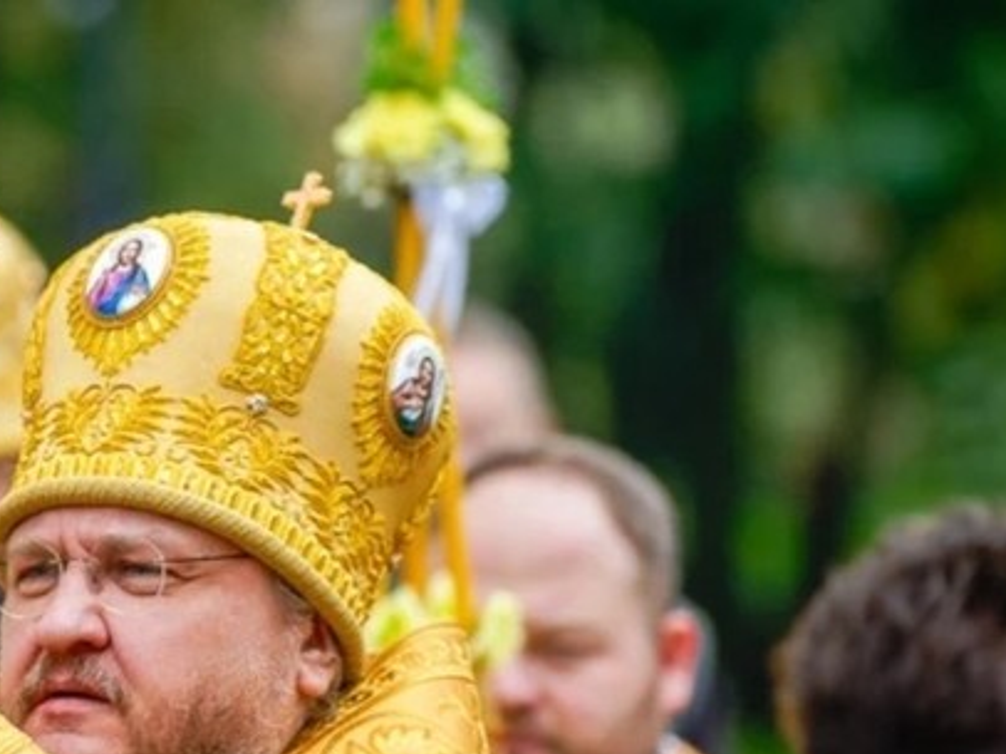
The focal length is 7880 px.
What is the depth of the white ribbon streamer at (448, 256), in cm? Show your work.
Edges: (497, 175), (437, 330)
Real size ≈ 25.2 cm
Apparent size = sqrt((497 - 437)^2 + (330 - 175)^2) = 166 px
Distance = focal length * real size / apparent size = 7880 * 25.2 / 166 = 1196.2 cm
